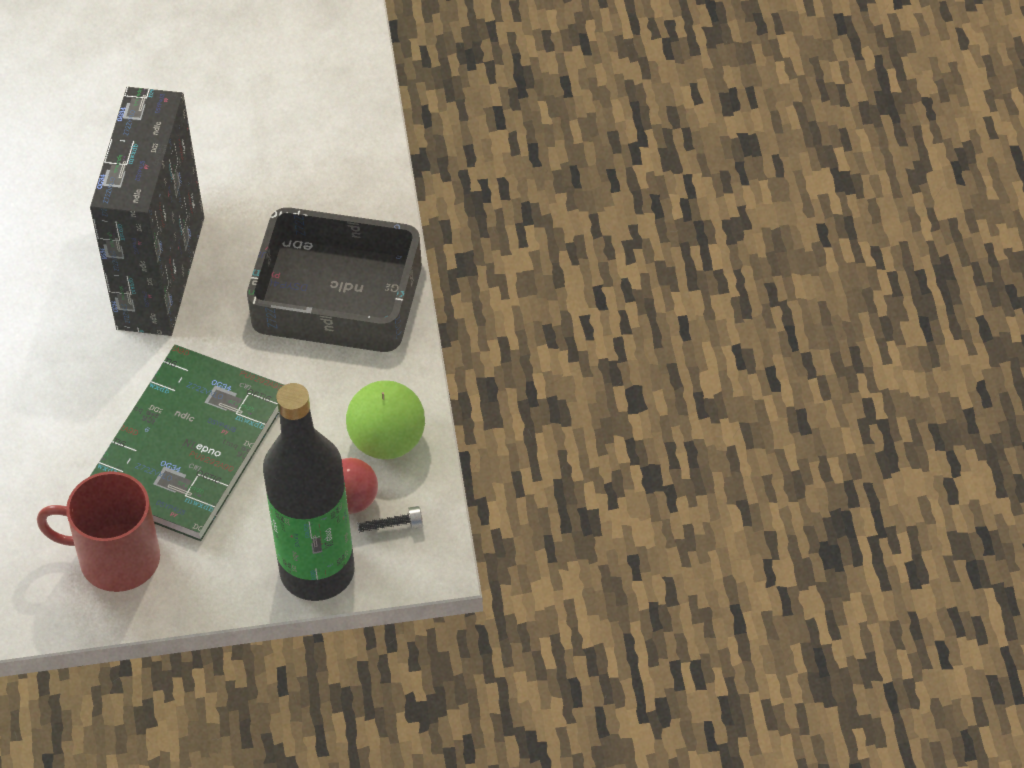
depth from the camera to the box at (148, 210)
3.07 meters
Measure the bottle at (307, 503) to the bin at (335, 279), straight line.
0.44 meters
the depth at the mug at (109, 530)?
3.09 meters
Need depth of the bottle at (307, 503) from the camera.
2.90 meters
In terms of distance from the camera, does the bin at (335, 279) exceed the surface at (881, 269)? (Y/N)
N
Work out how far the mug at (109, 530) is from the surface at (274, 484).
0.27 meters
